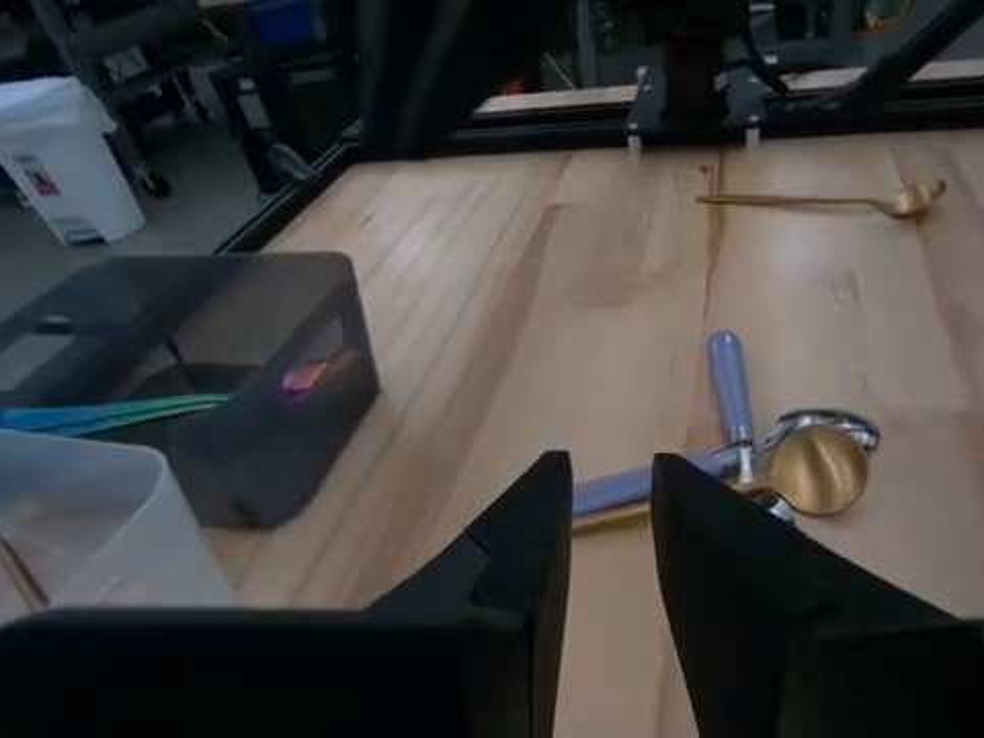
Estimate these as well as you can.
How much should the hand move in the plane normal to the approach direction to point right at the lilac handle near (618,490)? 1.7cm to the right, then 10.2cm down
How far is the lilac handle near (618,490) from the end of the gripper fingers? 20.5cm
